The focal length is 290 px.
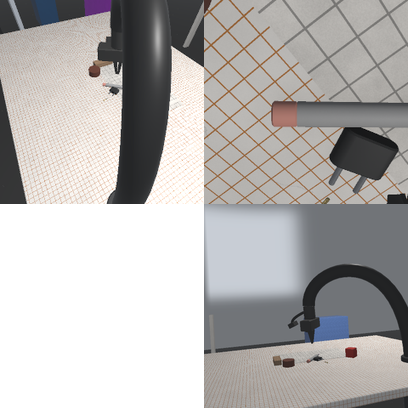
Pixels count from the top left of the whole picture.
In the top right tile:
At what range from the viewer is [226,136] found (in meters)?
0.198

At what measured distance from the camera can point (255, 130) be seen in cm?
19.6

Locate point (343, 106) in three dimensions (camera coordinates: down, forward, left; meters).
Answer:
(0.003, 0.174, -0.023)

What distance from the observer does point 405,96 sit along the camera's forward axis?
18.2 cm

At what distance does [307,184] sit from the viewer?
0.212 meters

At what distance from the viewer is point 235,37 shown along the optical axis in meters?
0.173

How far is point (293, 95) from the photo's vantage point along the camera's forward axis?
0.608 ft

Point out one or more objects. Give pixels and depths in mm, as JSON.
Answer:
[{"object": "marker", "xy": [374, 115], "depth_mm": 171}, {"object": "charger", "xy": [362, 155], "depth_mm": 182}]

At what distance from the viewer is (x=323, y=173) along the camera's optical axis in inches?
8.17

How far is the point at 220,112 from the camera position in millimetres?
191
